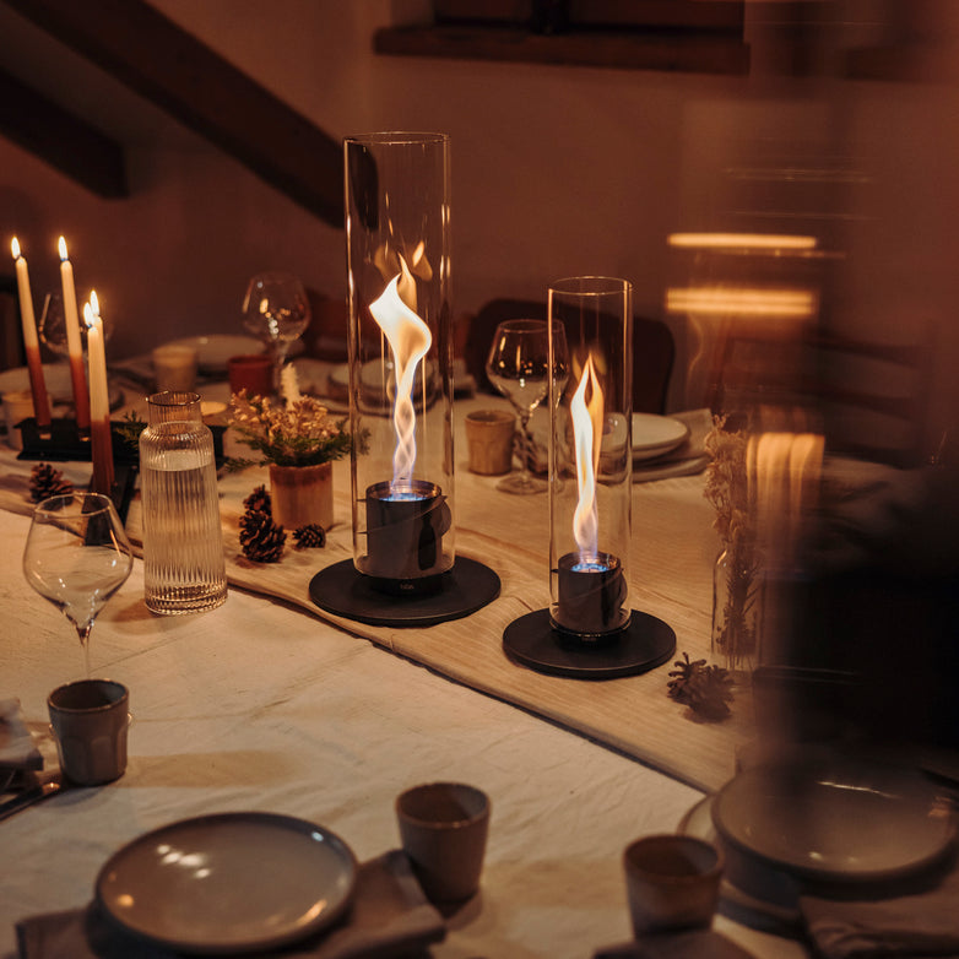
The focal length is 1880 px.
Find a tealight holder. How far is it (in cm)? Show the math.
Position in the image: (399, 394)
Opposite edges: (395, 133), (406, 622)
Apparent size = √((406 − 395)² + (622 − 133)²) = 489 px
True size ≈ 52.0 cm
Distance from the camera = focal length × true size ÷ apparent size = 1880 × 52.0 ÷ 489 = 199.9 cm
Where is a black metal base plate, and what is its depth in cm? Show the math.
Position in the image: (404, 610)
Opposite edges: (310, 597), (497, 592)
Apparent size = √((497 − 310)² + (597 − 592)²) = 187 px
True size ≈ 19.9 cm
Distance from the camera = focal length × true size ÷ apparent size = 1880 × 19.9 ÷ 187 = 200.1 cm
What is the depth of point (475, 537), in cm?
218.3
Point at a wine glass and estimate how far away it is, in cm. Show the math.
Position in the image: (77, 557)
Opposite edges: (72, 493), (87, 677)
Apparent size = √((87 − 72)² + (677 − 493)²) = 185 px
True size ≈ 16.9 cm
Distance from the camera = focal length × true size ÷ apparent size = 1880 × 16.9 ÷ 185 = 171.7 cm
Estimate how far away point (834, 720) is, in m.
1.681
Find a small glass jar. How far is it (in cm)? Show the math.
Position in the image: (179, 508)
Opposite edges: (172, 393), (187, 611)
Apparent size = √((187 − 172)² + (611 − 393)²) = 219 px
True size ≈ 23.0 cm
Distance from the camera = focal length × true size ÷ apparent size = 1880 × 23.0 ÷ 219 = 197.4 cm
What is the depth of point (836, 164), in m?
1.466
